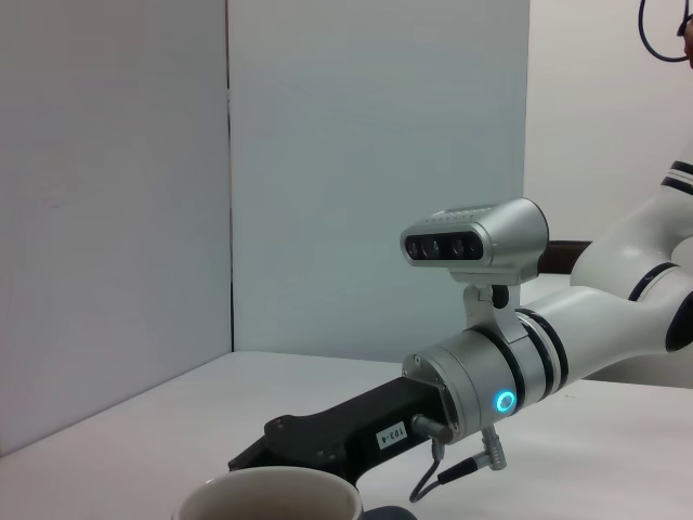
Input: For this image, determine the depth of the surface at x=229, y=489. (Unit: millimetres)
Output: ~294 millimetres
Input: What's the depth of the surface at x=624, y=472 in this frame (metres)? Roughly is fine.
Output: ~0.52 metres
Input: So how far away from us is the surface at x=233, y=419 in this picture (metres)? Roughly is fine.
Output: ~0.64 metres
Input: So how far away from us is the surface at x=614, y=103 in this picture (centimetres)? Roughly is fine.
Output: ~207 centimetres
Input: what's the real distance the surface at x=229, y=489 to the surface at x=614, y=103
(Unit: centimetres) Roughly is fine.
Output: ~208 centimetres
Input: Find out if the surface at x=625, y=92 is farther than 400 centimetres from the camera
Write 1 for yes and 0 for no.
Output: 0
